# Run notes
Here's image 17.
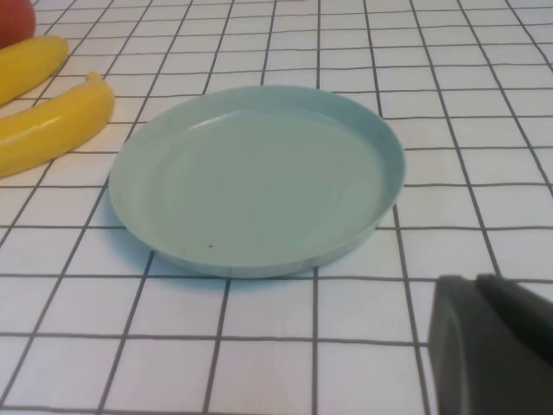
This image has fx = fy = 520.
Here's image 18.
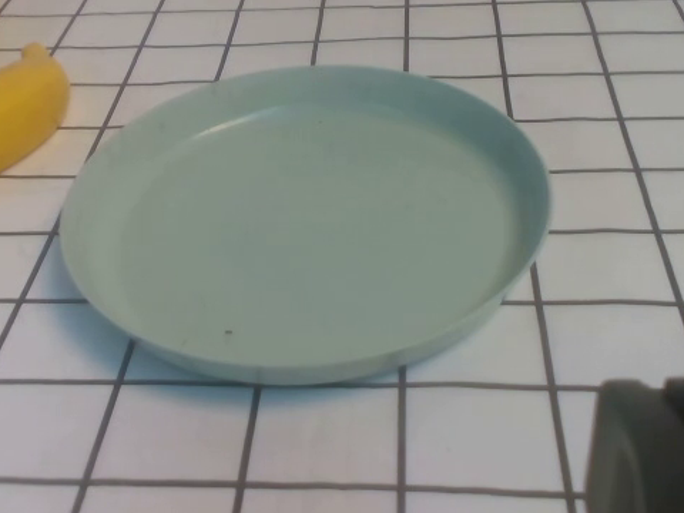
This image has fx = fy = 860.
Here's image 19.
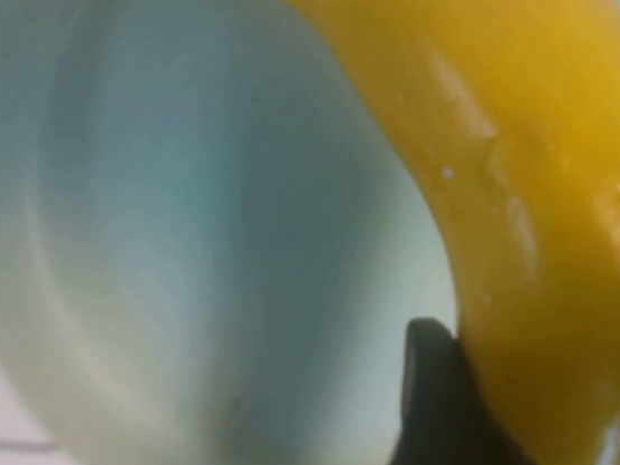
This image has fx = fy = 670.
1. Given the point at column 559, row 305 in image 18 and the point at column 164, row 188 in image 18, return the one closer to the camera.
the point at column 559, row 305 in image 18
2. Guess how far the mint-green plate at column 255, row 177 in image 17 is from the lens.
14.7 inches
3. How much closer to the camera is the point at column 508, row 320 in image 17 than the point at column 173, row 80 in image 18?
15.1 inches
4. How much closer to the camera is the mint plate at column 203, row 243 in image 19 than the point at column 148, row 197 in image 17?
7.0 inches
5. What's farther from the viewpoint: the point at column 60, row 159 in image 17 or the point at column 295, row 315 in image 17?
the point at column 60, row 159 in image 17
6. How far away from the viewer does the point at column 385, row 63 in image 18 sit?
19.0 inches
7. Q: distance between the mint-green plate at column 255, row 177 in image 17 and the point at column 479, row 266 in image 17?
6.3 inches
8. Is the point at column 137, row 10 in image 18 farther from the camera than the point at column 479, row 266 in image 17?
yep
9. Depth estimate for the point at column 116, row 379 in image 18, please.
12.4 inches
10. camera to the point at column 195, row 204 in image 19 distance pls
7.2 inches
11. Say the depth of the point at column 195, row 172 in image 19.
7.2 inches
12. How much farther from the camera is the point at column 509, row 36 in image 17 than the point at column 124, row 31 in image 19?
13.6 inches
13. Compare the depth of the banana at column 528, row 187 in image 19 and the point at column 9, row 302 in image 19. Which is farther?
the point at column 9, row 302 in image 19
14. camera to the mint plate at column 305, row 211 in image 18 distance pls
14.8 inches
